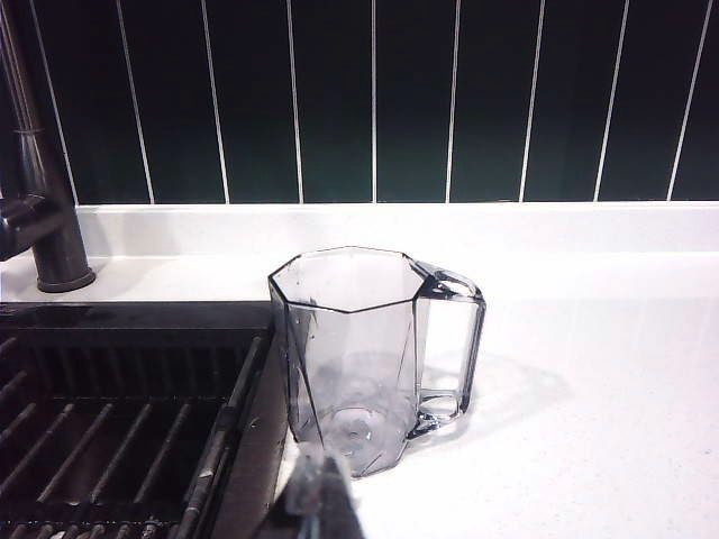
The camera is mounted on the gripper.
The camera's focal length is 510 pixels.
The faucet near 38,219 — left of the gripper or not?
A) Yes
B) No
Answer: A
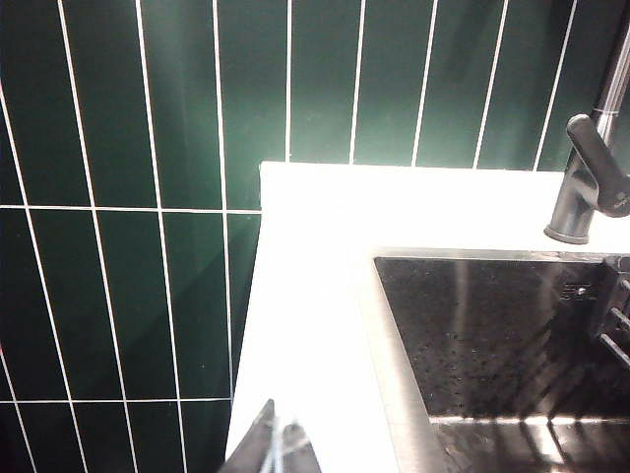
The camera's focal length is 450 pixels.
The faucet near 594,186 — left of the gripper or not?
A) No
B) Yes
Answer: A
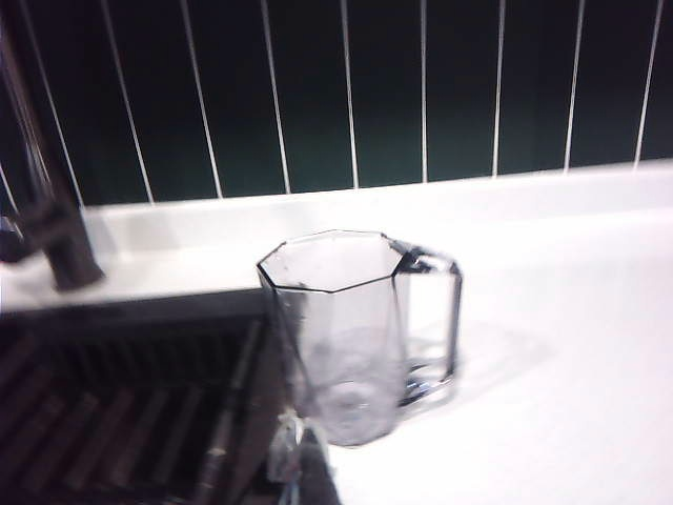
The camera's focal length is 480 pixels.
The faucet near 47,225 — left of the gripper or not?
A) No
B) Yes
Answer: B
